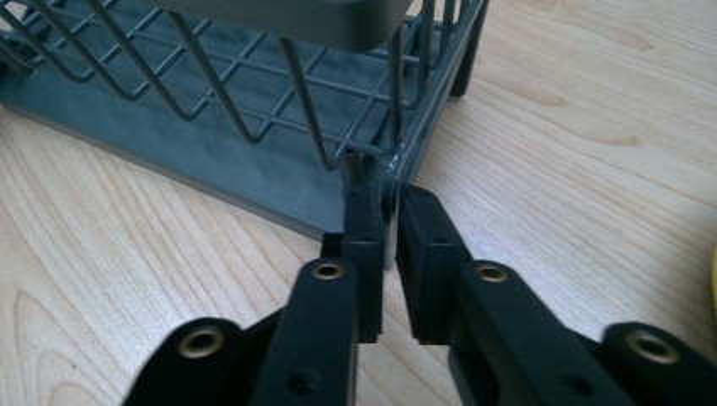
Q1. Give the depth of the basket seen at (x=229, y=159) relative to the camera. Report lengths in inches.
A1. Roughly 5.9 inches.

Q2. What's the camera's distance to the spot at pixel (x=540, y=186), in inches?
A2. It's about 5.8 inches away.

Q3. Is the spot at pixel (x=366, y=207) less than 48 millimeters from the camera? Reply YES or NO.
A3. NO

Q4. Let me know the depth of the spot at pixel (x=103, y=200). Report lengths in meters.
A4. Depth: 0.165 meters.

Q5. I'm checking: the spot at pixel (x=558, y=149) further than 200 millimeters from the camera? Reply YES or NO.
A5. NO

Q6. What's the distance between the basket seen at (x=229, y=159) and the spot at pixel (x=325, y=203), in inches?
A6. Roughly 1.9 inches.

